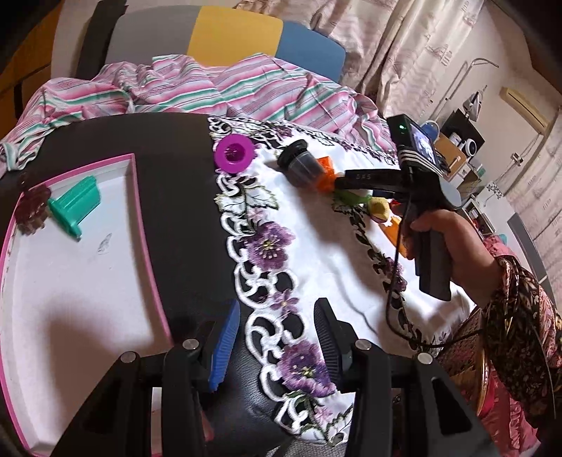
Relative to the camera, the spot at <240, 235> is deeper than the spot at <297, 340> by 5.0 cm.
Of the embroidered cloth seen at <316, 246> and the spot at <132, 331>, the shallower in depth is the spot at <132, 331>.
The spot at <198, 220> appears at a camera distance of 22.0 cm.
